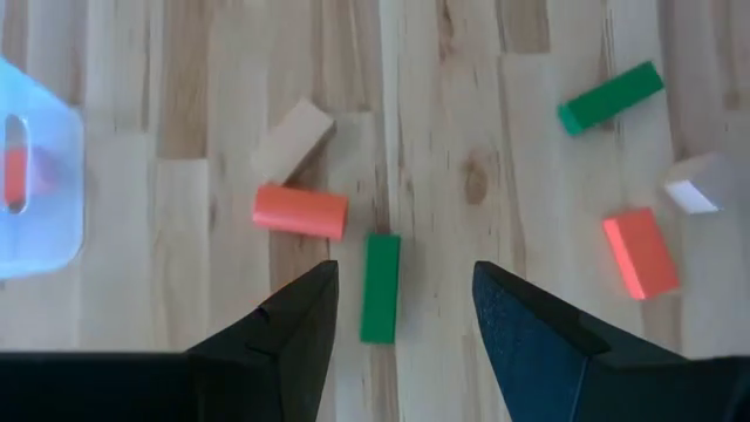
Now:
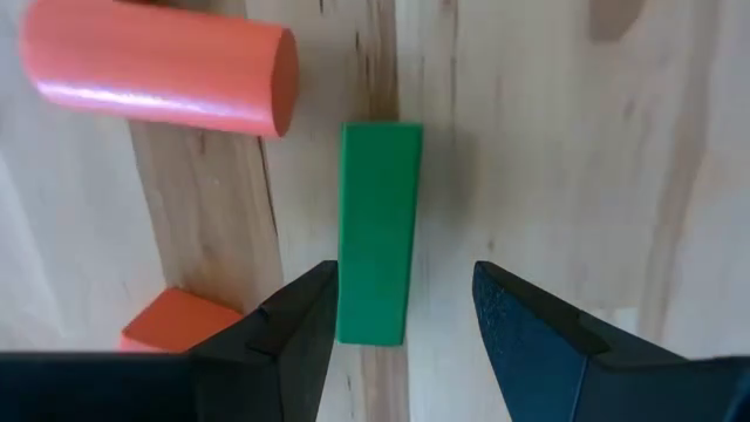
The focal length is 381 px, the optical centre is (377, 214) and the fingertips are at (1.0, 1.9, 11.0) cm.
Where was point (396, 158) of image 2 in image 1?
[390, 248]
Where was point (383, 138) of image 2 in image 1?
[384, 242]
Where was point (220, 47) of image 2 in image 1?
[324, 204]
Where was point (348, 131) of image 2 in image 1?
[369, 239]
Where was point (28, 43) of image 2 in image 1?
[255, 202]
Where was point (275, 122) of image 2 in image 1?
[341, 232]
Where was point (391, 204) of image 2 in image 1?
[388, 268]
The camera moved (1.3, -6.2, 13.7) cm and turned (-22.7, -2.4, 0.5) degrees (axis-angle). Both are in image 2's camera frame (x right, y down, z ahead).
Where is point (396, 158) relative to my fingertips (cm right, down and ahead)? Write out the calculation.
Match in image 1: (390, 248)
Lens distortion: small
Without the rotation = (390, 248) rotated by (22.7, 2.4, -0.5) degrees = (407, 93)
Shift in y = 93 - 158 = -65 px
Pixels from centre = 93 - 214 = -121 px
Depth = (focal length * move down - pixels from centre * move ahead) / shift = (381 * (-6.2) - (-121) * 13.7) / (-65) = (-2362.2 - (-1657.7)) / (-65) = -704.5 / (-65) = 10.8 cm
Right of the camera = (x - centre x) * depth / focal length = (396 - 377) * 10.8 / 381 = 0.5 cm
Down from the camera = (y - centre y) * depth / focal length = (158 - 214) * 10.8 / 381 = -1.6 cm
Offset = (right, down, depth) - fingertips = (0.5, -1.6, 10.8) - (1.0, 1.9, 11.0) = (-0.5, -3.5, -0.2) cm
Is that point where the fingertips would close? no
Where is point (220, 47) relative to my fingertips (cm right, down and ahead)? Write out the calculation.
Match in image 1: (324, 204)
Lens distortion: small
Without the rotation = (324, 204) rotated by (22.7, 2.4, -0.5) degrees = (335, 44)
Shift in x = 335 - 220 = 115 px
Pixels from centre = 335 - 377 = -42 px
Depth = (focal length * move right - pixels from centre * move ahead) / shift = (381 * 1.3 - (-42) * 13.7) / 115 = (495.3 - (-575.4)) / 115 = 1070.7 / 115 = 9.3 cm
Right of the camera = (x - centre x) * depth / focal length = (220 - 377) * 9.3 / 381 = -3.8 cm
Down from the camera = (y - centre y) * depth / focal length = (47 - 214) * 9.3 / 381 = -4.1 cm
Offset = (right, down, depth) - fingertips = (-3.8, -4.1, 9.3) - (1.0, 1.9, 11.0) = (-4.8, -6.0, -1.7) cm
Is that point where the fingertips would close? no
